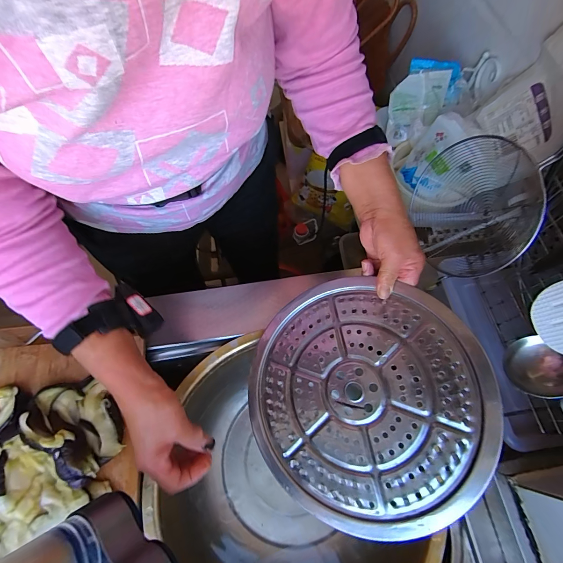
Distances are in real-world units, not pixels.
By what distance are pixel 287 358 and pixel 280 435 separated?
9.6 cm

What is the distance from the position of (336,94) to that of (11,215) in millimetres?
365

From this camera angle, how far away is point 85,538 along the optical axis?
0.835ft

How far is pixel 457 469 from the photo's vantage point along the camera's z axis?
30.6cm

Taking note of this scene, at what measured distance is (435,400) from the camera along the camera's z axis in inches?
13.02

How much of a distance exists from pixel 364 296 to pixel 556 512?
0.288 metres

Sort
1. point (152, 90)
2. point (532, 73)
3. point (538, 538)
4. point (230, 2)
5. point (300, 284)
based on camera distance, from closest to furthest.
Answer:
point (230, 2) < point (152, 90) < point (538, 538) < point (532, 73) < point (300, 284)

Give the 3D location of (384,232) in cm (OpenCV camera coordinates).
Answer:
(12.2, -5.8, 36.2)

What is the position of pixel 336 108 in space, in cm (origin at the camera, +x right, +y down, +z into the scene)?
(6.6, -20.5, 36.2)

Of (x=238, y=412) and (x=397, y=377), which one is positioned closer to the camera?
(x=397, y=377)

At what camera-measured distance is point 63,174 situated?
0.243 meters

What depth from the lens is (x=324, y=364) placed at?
0.393 meters

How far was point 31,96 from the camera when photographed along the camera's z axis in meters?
0.178

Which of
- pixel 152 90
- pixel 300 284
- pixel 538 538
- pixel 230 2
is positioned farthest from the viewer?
pixel 300 284

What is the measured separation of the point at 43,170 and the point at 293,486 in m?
0.408

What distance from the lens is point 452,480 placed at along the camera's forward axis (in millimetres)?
306

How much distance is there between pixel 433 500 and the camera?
0.309 metres

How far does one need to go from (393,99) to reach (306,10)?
0.371 meters

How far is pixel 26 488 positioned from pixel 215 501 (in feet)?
0.815

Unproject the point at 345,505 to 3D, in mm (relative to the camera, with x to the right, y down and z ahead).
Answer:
(71, 249, 340)

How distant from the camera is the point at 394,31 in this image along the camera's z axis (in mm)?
823

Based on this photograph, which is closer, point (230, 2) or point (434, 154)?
point (230, 2)
